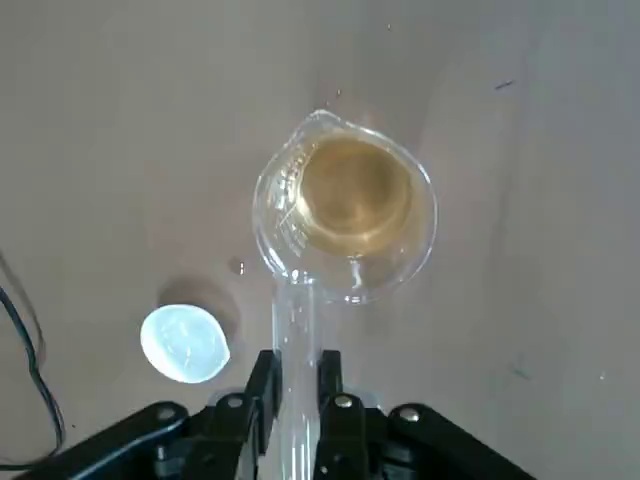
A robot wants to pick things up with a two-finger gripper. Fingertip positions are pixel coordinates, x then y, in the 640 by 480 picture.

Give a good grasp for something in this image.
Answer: [[144, 300], [239, 363]]

